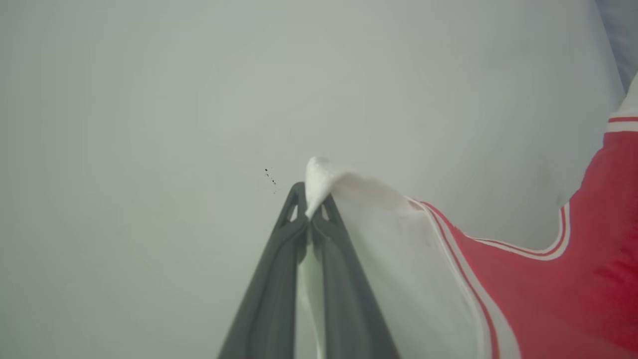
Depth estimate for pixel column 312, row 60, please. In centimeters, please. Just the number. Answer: 45.1
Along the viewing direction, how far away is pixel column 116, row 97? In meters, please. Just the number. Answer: 0.389
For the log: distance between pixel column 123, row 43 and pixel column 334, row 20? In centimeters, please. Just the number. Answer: 36.3
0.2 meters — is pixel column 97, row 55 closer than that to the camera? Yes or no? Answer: No
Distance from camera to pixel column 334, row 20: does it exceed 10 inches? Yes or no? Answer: Yes
